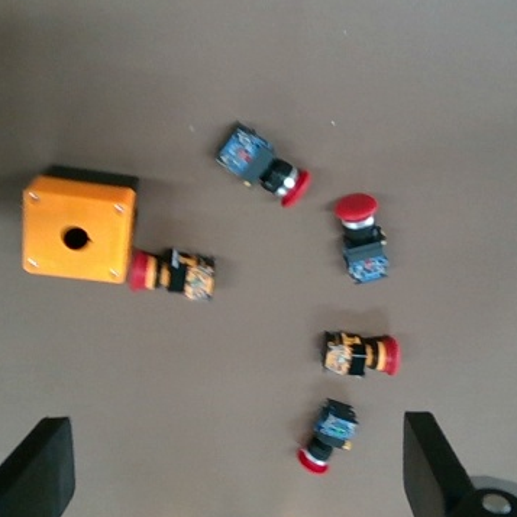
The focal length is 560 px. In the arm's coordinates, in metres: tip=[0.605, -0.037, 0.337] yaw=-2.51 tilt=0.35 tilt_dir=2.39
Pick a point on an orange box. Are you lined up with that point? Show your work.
Orange box: at (80, 212)
Spot straight below the gripper: (234, 119)
Gap right in the picture ≈ -0.122 m
Gap up in the picture ≈ -0.052 m
Picture right, in the arm's axes = (cos(yaw), sin(yaw)) = (cos(-2.51), sin(-2.51)) = (-0.807, -0.590)
Picture up, in the arm's axes = (-sin(yaw), cos(yaw)) = (0.590, -0.807)
Move = gap right × picture right + gap up × picture up = -0.122 × (-0.807, -0.590) + (-0.052) × (0.590, -0.807) = (0.068, 0.114) m
Goal = tip + move = (0.605, -0.037) + (0.068, 0.114) = (0.673, 0.077) m
Length of the move = √(0.068² + 0.114²) = 0.133 m
Lined up (within 0.02 m)? 0.133 ≥ 0.02, so no
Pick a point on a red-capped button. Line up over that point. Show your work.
Red-capped button: at (356, 207)
Spot straight below the gripper: (234, 119)
Gap right in the picture ≈ 0.104 m
Gap up in the picture ≈ -0.078 m
Picture right, in the arm's axes = (cos(yaw), sin(yaw)) = (cos(-2.51), sin(-2.51)) = (-0.807, -0.590)
Picture up, in the arm's axes = (-sin(yaw), cos(yaw)) = (0.590, -0.807)
Move = gap right × picture right + gap up × picture up = 0.104 × (-0.807, -0.590) + (-0.078) × (0.590, -0.807) = (-0.130, 0.002) m
Goal = tip + move = (0.605, -0.037) + (-0.130, 0.002) = (0.475, -0.035) m
Length of the move = √((-0.130)² + 0.002²) = 0.130 m
Lined up before the move (within 0.02 m)? 0.130 ≥ 0.02, so no
